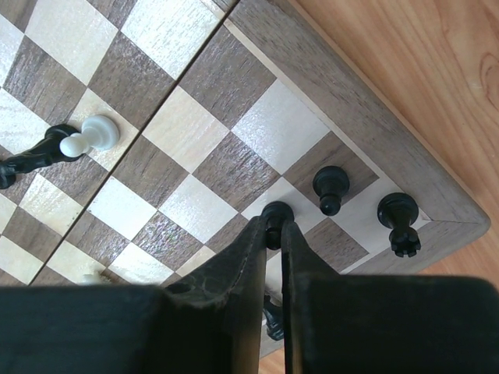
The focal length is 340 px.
[request] How far away along the pointing direction is the black pawn at (330, 183) from the gripper fingertips?
[reply] Something like 0.9 cm.
[request] what's the side-to-side gap from the fingers to the black pawn at (330, 183)
[reply] Should be 2.4 cm right.
[request] The white pawn at (99, 135) - right of the hand or not? Yes or no?
[reply] no
[request] What is the projected distance from the fingertips to the white pawn at (99, 135) along the approach direction?
[reply] About 2.7 cm, forward only.
